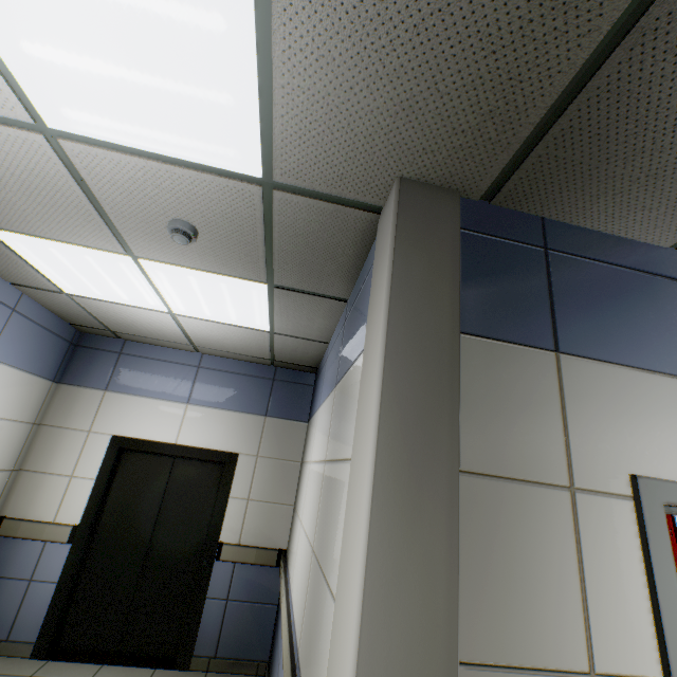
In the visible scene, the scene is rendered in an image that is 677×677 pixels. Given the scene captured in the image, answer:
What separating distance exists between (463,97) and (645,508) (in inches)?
60.2

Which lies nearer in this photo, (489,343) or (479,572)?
(479,572)

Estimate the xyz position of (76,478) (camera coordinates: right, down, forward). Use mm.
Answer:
(-2982, 1596, 3855)

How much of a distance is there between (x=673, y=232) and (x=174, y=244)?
2.73 m

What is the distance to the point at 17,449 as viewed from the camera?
12.2 ft

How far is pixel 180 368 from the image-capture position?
14.6 ft

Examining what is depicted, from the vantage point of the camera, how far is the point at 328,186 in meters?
1.60

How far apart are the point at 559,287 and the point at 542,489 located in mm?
844

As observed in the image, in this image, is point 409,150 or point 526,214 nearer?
point 409,150

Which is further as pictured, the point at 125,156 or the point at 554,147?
the point at 125,156

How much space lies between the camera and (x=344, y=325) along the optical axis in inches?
101

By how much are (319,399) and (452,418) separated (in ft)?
7.68

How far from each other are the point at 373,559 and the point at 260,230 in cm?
170

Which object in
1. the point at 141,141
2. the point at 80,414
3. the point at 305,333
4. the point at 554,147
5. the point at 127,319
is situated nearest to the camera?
the point at 554,147

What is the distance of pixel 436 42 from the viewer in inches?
40.4

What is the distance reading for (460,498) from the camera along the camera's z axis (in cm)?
109

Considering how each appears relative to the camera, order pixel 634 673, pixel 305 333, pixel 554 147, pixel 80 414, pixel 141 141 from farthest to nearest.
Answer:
pixel 80 414 → pixel 305 333 → pixel 141 141 → pixel 554 147 → pixel 634 673

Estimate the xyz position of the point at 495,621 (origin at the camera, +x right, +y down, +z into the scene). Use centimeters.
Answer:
(46, 83, 99)

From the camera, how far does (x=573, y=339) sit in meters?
1.39

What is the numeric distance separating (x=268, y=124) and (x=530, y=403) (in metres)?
1.49

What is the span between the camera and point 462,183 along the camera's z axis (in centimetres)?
148

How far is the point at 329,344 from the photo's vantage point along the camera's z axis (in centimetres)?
350

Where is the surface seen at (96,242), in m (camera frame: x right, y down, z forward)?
(-1.67, -0.66, 2.34)
